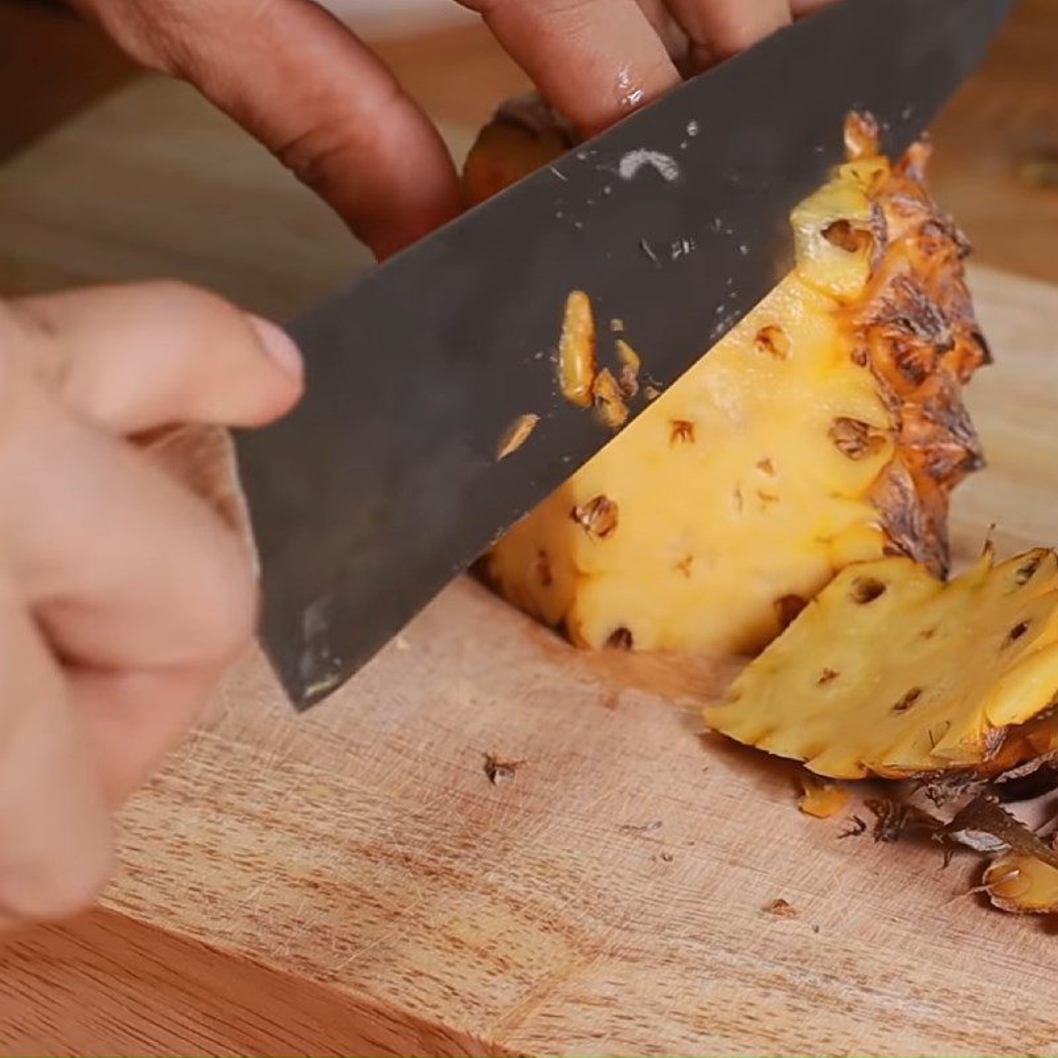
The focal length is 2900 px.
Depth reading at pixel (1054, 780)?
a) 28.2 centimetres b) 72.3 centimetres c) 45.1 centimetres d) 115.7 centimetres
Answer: c)
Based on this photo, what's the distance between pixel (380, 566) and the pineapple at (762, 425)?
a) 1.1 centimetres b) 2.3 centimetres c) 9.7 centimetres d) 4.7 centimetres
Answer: c)
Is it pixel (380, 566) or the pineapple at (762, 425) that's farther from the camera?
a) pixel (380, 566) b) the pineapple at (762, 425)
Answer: b)
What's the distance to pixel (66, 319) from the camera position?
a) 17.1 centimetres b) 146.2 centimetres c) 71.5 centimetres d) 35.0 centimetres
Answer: d)
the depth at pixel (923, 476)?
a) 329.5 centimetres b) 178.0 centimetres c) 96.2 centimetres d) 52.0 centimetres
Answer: d)
